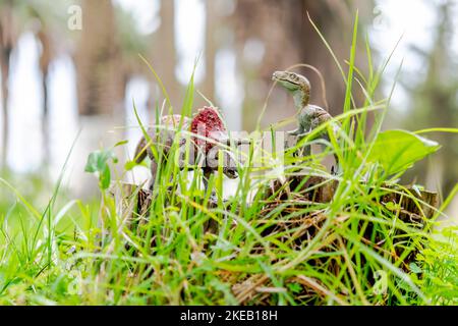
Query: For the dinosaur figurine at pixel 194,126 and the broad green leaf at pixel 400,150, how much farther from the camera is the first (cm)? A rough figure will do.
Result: 16 cm.
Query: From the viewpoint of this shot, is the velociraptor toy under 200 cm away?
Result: Yes.
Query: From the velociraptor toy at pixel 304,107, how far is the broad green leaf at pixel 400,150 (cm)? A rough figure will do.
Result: 17 cm.
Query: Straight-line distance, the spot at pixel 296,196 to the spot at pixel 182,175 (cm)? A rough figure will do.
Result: 13 cm.
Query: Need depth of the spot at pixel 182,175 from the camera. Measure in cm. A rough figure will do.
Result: 93 cm.
